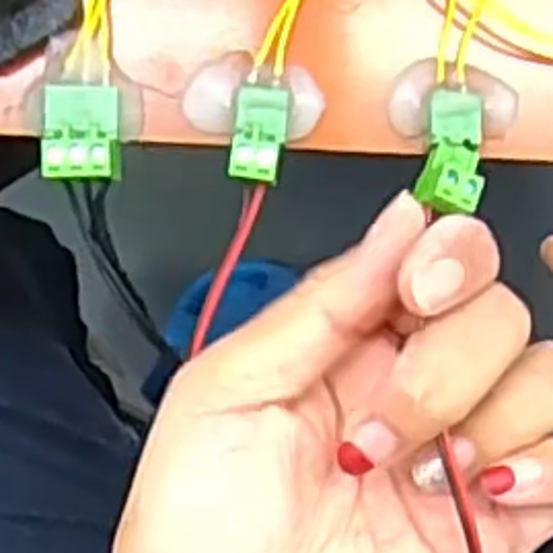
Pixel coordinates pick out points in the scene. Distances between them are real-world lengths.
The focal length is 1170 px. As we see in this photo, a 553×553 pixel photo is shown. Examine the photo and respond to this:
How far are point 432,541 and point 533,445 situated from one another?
35 millimetres

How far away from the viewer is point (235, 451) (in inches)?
10.22

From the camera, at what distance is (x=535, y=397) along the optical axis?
0.27 m

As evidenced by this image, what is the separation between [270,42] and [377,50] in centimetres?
2.6

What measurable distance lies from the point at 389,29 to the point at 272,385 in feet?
0.30

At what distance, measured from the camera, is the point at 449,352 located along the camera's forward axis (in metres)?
0.25

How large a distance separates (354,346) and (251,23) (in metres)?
0.08

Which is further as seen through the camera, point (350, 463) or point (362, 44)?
point (362, 44)

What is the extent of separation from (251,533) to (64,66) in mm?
117

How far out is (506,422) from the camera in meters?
0.26

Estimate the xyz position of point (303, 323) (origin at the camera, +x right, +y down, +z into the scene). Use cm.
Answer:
(0.6, 1.1, 26.7)

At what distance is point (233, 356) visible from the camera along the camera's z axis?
268 millimetres

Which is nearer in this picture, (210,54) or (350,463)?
(350,463)

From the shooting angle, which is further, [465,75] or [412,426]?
[465,75]

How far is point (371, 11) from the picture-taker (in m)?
0.28

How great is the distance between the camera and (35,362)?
483 millimetres

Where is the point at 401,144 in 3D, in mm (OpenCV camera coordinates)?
(30, -32, 282)

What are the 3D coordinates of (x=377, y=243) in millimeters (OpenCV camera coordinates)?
(23, -8, 269)

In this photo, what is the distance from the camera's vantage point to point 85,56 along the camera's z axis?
280mm

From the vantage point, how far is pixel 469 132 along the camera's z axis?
10.74 inches

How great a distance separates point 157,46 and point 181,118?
18 millimetres
